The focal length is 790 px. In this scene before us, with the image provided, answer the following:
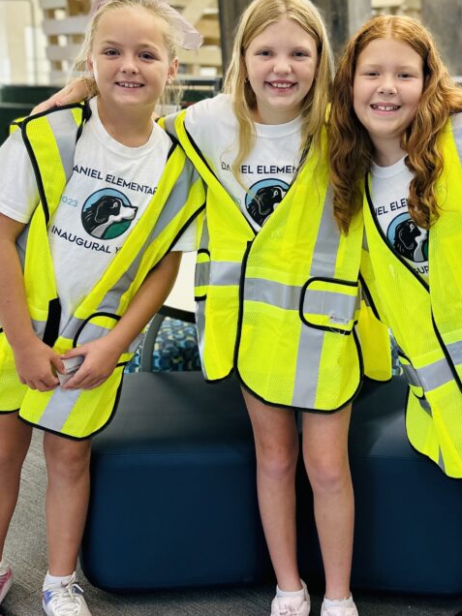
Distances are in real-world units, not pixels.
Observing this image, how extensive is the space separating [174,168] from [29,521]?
4.13 ft

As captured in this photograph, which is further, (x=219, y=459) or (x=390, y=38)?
(x=219, y=459)

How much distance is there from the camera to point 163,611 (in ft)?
6.54

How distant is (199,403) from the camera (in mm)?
2062

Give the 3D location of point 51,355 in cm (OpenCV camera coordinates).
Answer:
(-37, 10, 169)

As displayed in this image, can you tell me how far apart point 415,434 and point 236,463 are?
1.39 feet

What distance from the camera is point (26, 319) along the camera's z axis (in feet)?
5.47

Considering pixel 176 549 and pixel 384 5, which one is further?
pixel 384 5

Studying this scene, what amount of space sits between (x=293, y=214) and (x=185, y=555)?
91 centimetres

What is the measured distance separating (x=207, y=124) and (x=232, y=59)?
0.14 m

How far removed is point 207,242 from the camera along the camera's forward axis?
170 centimetres

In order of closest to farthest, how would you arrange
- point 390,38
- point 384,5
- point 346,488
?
point 390,38 < point 346,488 < point 384,5

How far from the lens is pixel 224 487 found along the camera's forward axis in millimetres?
1916

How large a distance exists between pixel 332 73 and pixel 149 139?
0.41 meters

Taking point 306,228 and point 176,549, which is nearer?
point 306,228

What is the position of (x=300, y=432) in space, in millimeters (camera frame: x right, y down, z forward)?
(161, 284, 1841)

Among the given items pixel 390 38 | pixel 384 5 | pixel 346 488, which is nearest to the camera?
pixel 390 38

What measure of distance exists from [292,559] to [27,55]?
14.6 meters

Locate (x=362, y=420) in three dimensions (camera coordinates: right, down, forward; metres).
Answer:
(0.32, 0.28, 1.95)

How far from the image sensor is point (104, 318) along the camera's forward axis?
1730 mm

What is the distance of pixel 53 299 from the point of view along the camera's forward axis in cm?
170

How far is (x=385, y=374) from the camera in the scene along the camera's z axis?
200 cm

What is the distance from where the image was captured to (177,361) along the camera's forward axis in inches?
107
